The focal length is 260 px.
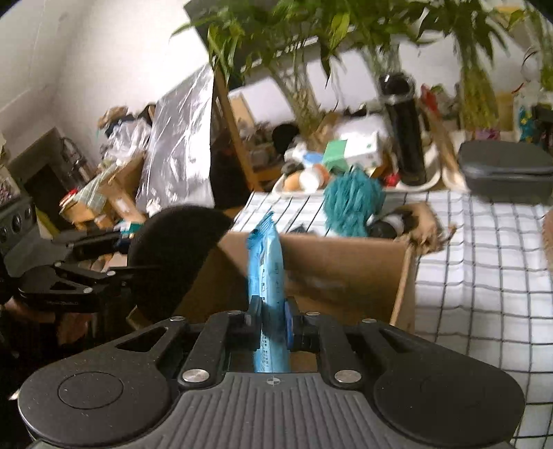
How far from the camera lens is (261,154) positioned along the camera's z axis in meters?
1.125

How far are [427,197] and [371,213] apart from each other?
173 mm

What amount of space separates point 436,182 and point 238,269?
42.5 centimetres

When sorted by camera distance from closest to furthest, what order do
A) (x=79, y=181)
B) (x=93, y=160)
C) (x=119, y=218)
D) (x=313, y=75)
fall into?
(x=313, y=75)
(x=119, y=218)
(x=79, y=181)
(x=93, y=160)

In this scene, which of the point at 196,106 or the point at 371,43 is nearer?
the point at 371,43

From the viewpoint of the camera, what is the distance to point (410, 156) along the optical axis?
0.454 m

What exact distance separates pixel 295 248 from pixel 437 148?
0.448m

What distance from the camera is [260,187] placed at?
1.040 meters

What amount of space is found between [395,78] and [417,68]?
2.259 feet

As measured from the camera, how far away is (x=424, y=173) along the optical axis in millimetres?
472

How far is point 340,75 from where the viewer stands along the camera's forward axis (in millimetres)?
1009

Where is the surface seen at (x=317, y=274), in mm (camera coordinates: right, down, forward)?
(46, 36, 267)

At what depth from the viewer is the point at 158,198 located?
36.97 inches

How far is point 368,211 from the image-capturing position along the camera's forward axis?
38.9 cm

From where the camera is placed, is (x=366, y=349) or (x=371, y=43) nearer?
(x=366, y=349)

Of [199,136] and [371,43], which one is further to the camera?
[199,136]

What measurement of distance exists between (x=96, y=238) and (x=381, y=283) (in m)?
0.294

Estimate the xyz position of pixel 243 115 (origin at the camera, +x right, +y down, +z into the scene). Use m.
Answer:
(-0.183, -0.751, 1.423)

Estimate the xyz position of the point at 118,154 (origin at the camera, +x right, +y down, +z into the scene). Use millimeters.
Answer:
(-750, -415, 1048)

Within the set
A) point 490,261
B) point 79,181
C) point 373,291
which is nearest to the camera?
point 373,291

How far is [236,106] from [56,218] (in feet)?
12.128

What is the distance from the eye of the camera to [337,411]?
4.4cm

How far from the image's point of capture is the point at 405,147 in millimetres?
447
